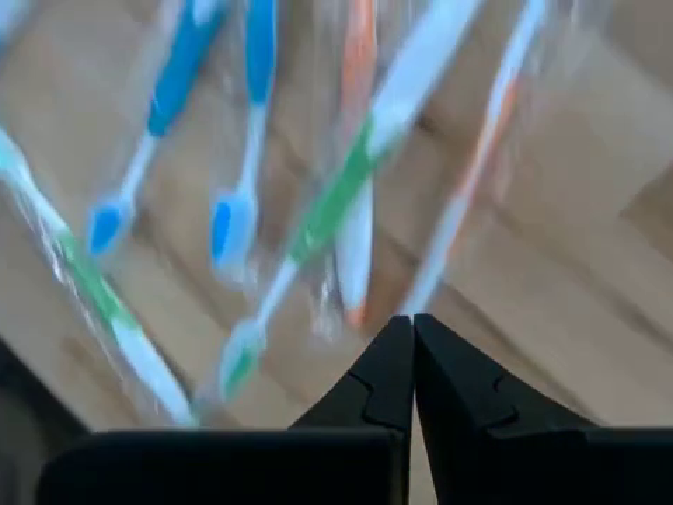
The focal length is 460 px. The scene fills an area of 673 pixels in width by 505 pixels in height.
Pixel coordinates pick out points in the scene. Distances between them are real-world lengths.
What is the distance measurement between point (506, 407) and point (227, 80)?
0.157 metres

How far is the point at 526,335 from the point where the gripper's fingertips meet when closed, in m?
0.066

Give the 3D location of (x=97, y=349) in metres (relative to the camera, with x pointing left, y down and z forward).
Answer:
(0.128, 0.052, 0.254)

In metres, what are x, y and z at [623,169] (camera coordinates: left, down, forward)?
(-0.085, -0.025, 0.127)

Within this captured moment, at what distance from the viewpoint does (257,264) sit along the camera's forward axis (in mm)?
193

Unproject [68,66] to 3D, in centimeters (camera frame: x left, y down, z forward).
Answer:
(11.7, -8.1, 20.7)

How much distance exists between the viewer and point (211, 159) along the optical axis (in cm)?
18.8

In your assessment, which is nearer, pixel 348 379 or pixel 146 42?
pixel 348 379

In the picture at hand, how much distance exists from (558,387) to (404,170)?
93 mm

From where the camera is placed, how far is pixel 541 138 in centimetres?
13.4

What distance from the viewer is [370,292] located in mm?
174

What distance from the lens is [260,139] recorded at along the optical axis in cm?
17.5

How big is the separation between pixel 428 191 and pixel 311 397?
106 millimetres

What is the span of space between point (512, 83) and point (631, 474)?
0.125 meters

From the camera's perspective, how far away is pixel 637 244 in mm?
130

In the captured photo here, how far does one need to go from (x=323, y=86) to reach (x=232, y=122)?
41mm

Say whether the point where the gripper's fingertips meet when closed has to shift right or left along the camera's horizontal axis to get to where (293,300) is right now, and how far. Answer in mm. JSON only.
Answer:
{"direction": "left", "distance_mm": 37}

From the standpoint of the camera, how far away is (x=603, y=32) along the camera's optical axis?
120 millimetres

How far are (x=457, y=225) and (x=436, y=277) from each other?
21 mm

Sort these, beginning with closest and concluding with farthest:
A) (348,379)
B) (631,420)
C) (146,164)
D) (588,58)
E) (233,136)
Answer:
(348,379), (588,58), (631,420), (233,136), (146,164)

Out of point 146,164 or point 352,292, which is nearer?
point 352,292

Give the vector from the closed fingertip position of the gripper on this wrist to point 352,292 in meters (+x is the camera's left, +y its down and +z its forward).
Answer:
(0.013, -0.003, 0.067)

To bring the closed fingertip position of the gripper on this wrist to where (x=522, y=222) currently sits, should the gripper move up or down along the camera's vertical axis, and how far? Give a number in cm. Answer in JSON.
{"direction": "up", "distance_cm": 2.8}

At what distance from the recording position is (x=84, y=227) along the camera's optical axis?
231 millimetres

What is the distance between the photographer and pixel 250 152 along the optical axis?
0.581 ft

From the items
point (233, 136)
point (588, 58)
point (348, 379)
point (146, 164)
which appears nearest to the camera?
point (348, 379)

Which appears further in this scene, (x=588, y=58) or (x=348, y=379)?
(x=588, y=58)
